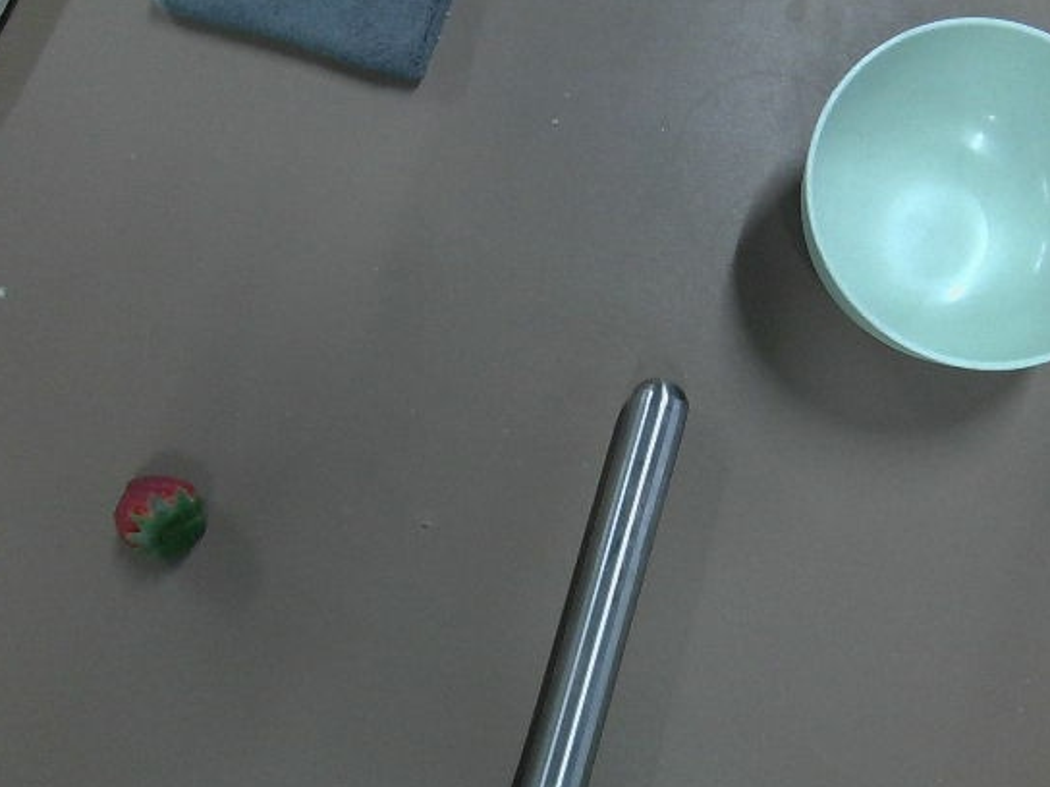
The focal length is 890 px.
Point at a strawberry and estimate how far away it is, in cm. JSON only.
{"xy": [159, 517], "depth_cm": 33.9}
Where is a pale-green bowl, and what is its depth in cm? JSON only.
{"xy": [985, 195], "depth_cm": 37.3}
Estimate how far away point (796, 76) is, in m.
0.391
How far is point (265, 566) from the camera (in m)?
0.365
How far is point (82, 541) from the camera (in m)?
0.364
